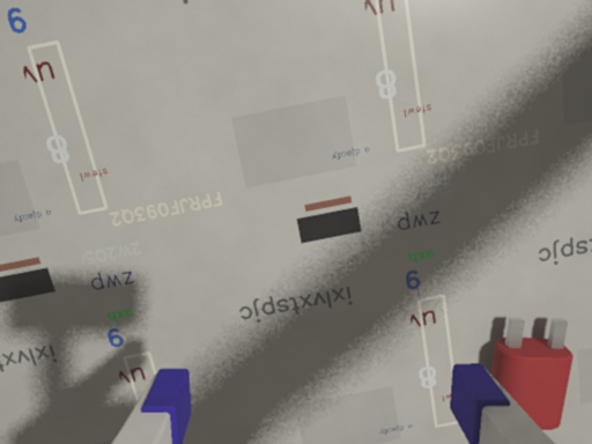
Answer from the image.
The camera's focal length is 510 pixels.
How far do you reckon the surface at (x=480, y=95) is from the charger at (x=534, y=370)? Tell me briefly.
Answer: The vector from the surface at (x=480, y=95) to the charger at (x=534, y=370) has a length of 13.5cm.
Please determine how far apart the surface at (x=1, y=430) and the surface at (x=5, y=43) are. Tell me briefly.
Answer: Taking depth into account, the surface at (x=1, y=430) and the surface at (x=5, y=43) are 19.7cm apart.
What is the Euclidean distance between the surface at (x=385, y=354) and the surface at (x=123, y=313)? Tell me briefly.
Answer: The surface at (x=123, y=313) lies at a distance from the surface at (x=385, y=354) of about 13.7cm.
distance from the surface at (x=24, y=142) to the surface at (x=132, y=250)? Tell me briefly.
Answer: The real-world distance between the surface at (x=24, y=142) and the surface at (x=132, y=250) is approximately 6.9cm.
What depth does the camera see the charger at (x=534, y=370) at? Tell me briefly.
Answer: The z-distance from the camera to the charger at (x=534, y=370) is 24.9cm.
what is distance of the surface at (x=1, y=430) to the camera
Tell me briefly.
Answer: The camera is separated from the surface at (x=1, y=430) by 27.2cm.
